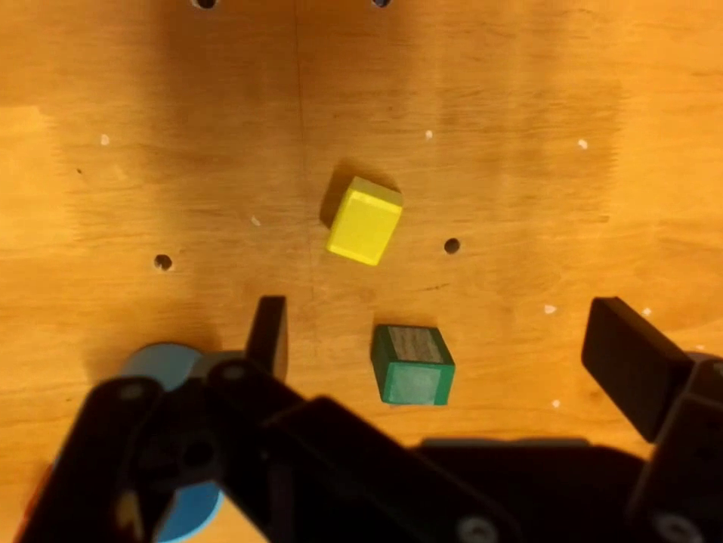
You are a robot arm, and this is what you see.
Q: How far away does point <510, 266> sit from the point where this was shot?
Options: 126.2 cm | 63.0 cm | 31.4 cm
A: 31.4 cm
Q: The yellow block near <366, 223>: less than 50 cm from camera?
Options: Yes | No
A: Yes
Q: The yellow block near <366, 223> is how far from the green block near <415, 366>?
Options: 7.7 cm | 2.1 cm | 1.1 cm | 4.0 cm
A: 7.7 cm
